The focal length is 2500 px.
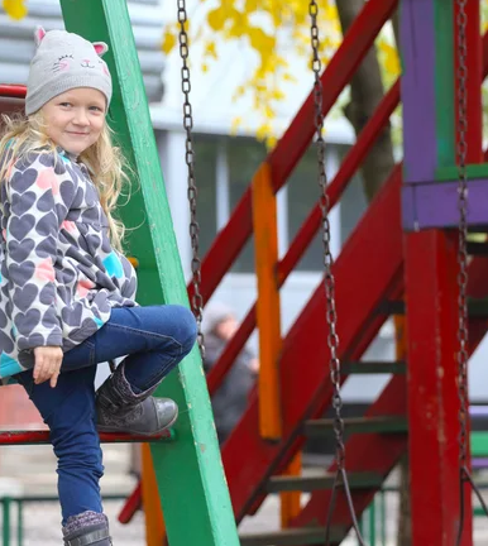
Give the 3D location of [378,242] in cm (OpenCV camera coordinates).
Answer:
(57, -13, 1056)

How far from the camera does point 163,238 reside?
19.6 feet

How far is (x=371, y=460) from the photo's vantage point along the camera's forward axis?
11954 millimetres

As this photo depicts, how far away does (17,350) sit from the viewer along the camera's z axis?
5476 millimetres

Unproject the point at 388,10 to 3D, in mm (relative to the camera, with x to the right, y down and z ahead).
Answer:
(623, -1129, 10764)

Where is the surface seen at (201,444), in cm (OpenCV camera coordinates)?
(-10, 39, 569)

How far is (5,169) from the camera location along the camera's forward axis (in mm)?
5595

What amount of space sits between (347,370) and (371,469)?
1.00 m

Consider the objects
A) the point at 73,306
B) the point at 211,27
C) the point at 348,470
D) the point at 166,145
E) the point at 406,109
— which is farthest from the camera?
the point at 166,145

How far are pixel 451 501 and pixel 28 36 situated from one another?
19.2 m

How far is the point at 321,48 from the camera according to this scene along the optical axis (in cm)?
1725

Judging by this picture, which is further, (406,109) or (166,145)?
(166,145)

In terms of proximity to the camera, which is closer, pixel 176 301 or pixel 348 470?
pixel 176 301

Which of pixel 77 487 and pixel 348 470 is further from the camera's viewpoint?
pixel 348 470

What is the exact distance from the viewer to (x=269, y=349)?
10891 mm

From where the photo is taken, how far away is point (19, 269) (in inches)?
211

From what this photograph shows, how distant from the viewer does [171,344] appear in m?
5.75

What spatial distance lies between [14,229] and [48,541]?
15.8 m

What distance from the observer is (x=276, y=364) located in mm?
10931

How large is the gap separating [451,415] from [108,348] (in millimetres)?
4158

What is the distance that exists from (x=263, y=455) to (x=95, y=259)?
5564mm

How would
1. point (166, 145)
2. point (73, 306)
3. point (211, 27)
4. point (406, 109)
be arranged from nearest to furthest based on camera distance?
point (73, 306), point (406, 109), point (211, 27), point (166, 145)

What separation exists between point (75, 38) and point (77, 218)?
0.46 metres
